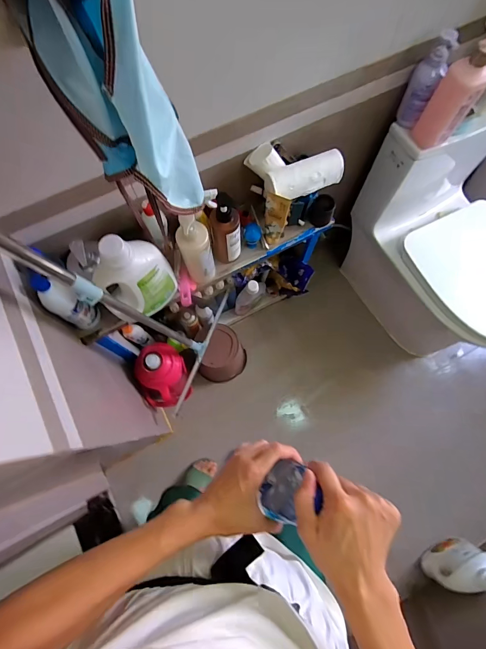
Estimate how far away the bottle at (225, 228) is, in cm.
80.6
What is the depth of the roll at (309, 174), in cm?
77.8
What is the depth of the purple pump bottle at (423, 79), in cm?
77.5
